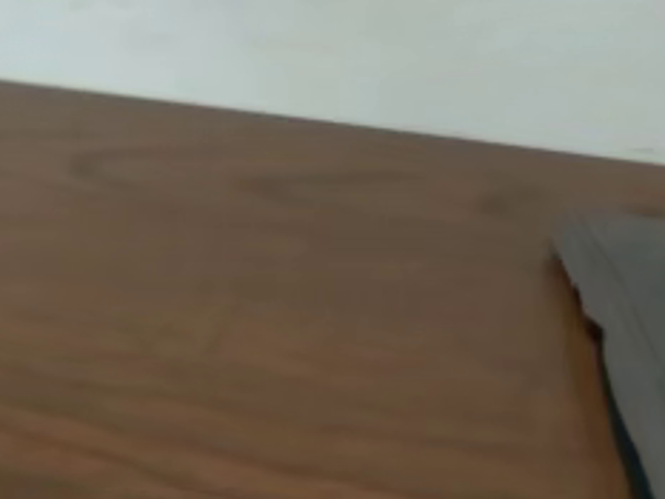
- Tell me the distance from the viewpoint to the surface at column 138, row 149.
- 56.5 cm
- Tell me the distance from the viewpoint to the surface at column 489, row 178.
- 55.3 cm
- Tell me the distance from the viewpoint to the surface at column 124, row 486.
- 33.3 cm
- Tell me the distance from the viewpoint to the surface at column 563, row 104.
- 55.9 cm
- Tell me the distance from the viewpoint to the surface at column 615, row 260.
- 43.6 cm
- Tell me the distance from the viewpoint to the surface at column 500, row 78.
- 56.1 cm
